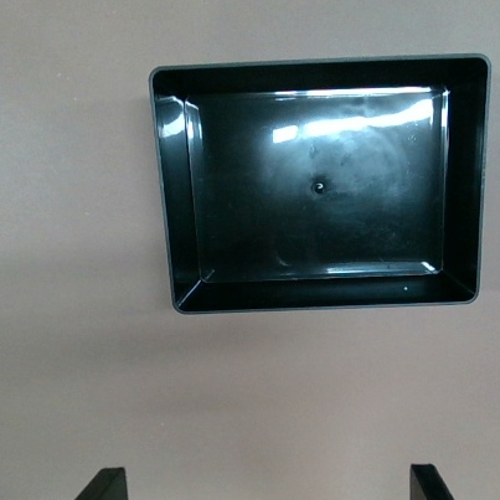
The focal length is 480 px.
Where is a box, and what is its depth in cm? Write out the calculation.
Pixel: (465, 187)
Opposite edges: (163, 191), (483, 178)
Apparent size = √((483 - 163)² + (191 - 178)²) = 320 px
Physical size ≈ 32.7 cm
Depth = focal length · physical size / apparent size = 480 · 32.7 / 320 = 49.1 cm
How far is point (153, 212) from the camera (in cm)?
57.8
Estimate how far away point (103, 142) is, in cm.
55.6
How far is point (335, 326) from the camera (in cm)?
61.4
